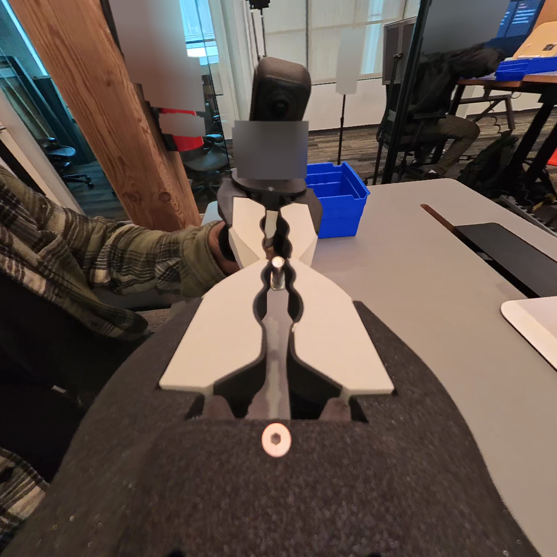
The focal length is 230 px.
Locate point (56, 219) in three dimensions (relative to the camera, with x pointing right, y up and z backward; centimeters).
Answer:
(-31.5, 8.4, -33.1)

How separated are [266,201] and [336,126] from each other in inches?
207.42

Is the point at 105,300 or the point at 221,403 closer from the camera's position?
the point at 221,403

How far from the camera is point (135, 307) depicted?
479mm

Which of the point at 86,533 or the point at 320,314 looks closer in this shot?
the point at 86,533

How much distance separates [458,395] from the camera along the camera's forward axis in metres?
0.27

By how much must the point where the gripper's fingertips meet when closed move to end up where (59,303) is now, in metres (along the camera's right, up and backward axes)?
(-0.280, -0.042, -0.155)

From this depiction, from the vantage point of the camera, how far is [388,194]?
673 millimetres

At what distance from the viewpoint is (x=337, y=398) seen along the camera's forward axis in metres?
0.06

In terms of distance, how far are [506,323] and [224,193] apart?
1.376 feet

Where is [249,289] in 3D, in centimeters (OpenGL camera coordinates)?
(-1.3, -0.5, -10.1)

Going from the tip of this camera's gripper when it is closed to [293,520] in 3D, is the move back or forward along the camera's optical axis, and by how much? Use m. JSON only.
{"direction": "back", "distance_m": 0.105}

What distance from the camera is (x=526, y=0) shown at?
2.73m

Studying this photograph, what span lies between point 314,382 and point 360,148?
4.31m

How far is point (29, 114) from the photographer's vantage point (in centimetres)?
301.5

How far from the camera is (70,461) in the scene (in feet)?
0.16

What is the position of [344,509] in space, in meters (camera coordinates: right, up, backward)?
(0.011, -0.040, -0.040)

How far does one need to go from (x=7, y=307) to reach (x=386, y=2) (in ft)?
18.55

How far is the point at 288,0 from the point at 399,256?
499.2cm

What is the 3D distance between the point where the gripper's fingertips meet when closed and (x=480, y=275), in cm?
44.3

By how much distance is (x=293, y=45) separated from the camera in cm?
375.5

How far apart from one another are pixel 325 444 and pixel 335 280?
393 millimetres

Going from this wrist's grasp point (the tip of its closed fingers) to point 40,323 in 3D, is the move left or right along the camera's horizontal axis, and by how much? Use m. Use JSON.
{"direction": "left", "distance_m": 0.282}

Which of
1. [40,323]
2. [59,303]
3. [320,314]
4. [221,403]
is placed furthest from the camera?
[59,303]

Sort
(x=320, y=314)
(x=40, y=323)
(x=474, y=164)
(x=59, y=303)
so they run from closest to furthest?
(x=320, y=314), (x=40, y=323), (x=59, y=303), (x=474, y=164)

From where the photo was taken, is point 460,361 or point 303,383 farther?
point 460,361

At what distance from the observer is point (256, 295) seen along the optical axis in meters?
0.10
